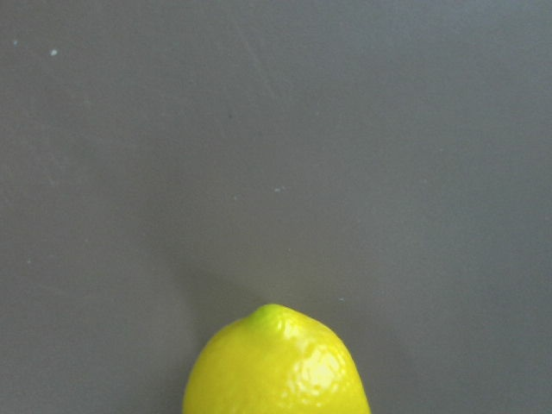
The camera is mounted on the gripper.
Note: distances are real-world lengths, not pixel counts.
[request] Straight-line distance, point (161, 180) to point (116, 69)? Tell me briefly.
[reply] Roughly 4.0 centimeters in a straight line.
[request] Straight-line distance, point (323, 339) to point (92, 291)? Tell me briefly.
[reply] Roughly 8.4 centimeters in a straight line.
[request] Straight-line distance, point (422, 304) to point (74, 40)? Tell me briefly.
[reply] Roughly 17.6 centimeters in a straight line.
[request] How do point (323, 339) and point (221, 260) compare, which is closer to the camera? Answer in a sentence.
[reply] It looks like point (323, 339) is nearer.
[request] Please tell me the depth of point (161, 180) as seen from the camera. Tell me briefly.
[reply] Depth: 14.6 centimeters.
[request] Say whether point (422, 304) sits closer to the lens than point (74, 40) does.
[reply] no
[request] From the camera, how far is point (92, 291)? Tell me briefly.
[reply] 14.6 centimeters, roughly.
